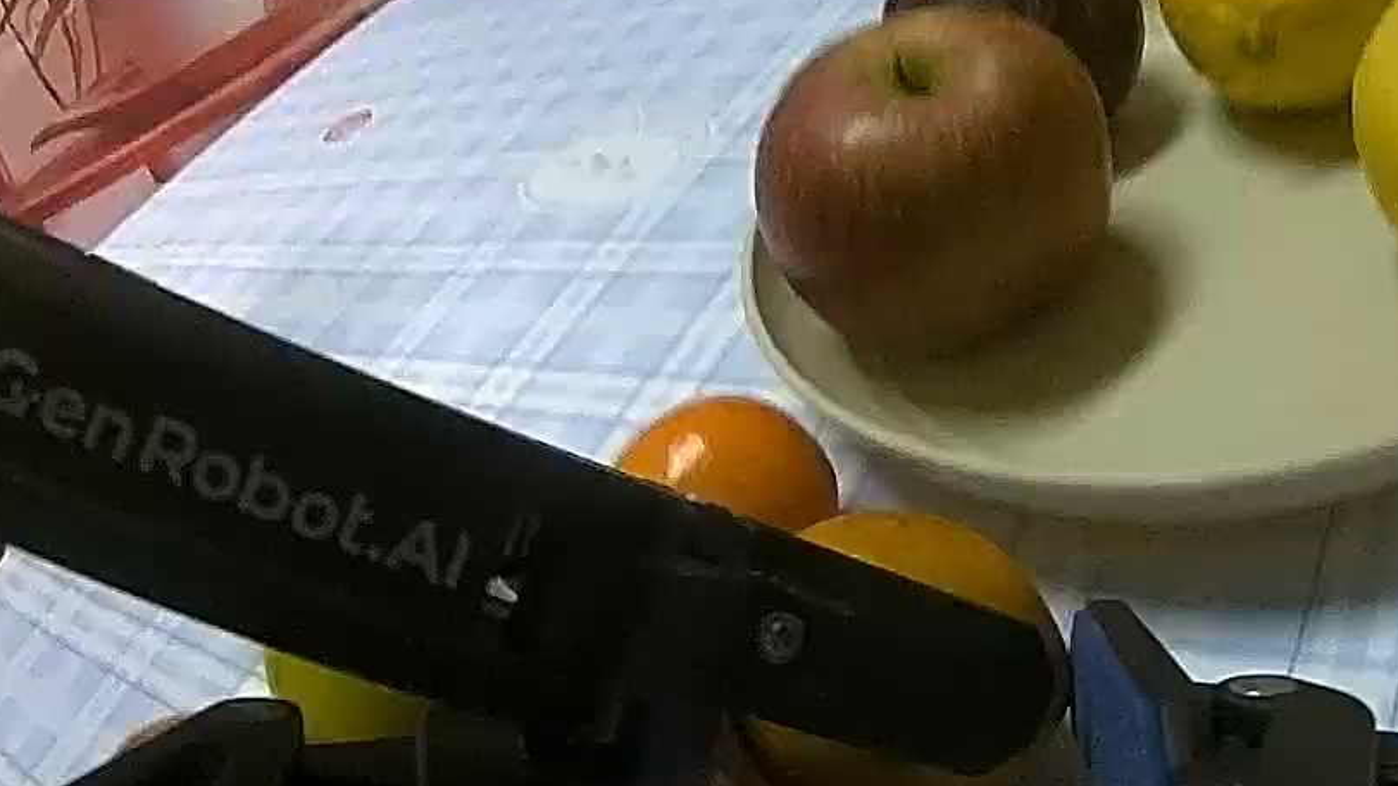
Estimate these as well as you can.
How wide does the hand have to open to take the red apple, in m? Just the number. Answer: 0.064
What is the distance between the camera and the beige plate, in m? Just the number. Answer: 0.215
